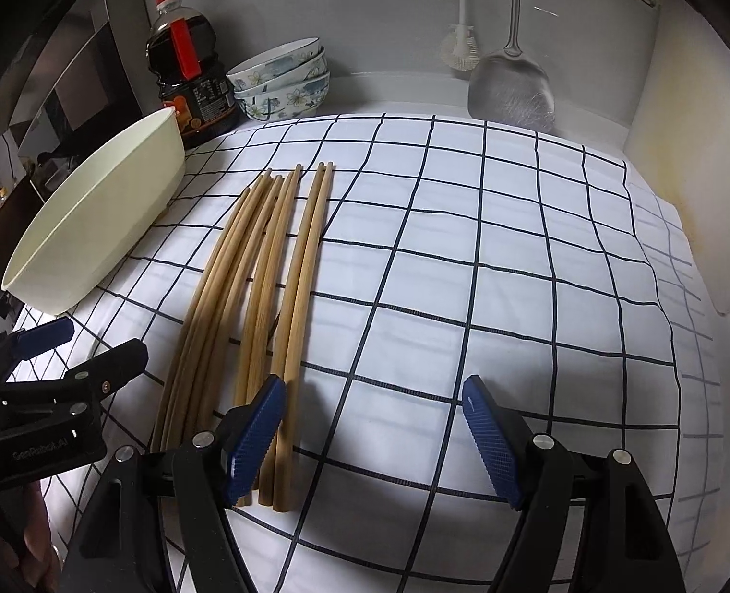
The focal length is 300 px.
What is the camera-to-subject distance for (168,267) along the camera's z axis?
0.186 meters

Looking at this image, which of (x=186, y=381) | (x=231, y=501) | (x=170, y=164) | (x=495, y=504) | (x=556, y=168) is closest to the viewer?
(x=231, y=501)

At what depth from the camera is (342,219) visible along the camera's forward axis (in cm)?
18.9

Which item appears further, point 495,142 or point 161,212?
point 161,212

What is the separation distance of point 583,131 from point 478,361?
1.231ft

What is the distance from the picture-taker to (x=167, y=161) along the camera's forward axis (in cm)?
20.9

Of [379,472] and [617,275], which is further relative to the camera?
[617,275]

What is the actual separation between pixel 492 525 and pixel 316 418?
0.089 metres

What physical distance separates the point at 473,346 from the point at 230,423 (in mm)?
108

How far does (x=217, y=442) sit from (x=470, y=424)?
9.0 cm

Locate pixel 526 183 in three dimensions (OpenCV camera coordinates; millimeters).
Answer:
(125, -89, 194)

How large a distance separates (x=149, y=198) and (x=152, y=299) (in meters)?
0.101

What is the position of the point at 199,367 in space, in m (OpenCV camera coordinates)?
(-0.088, 0.036, 0.136)

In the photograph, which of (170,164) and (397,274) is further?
(170,164)

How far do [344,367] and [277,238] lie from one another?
9.7 cm

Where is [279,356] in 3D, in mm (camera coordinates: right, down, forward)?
(-41, 28, 135)

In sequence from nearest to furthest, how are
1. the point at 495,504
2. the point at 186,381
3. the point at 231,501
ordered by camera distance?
the point at 231,501 → the point at 495,504 → the point at 186,381

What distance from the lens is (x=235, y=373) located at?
13.3 centimetres

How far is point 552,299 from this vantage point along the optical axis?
0.453 feet

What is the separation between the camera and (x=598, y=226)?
0.168m

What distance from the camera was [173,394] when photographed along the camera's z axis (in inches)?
4.95

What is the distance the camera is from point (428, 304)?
0.479 ft

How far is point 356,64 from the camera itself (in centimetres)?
30.1
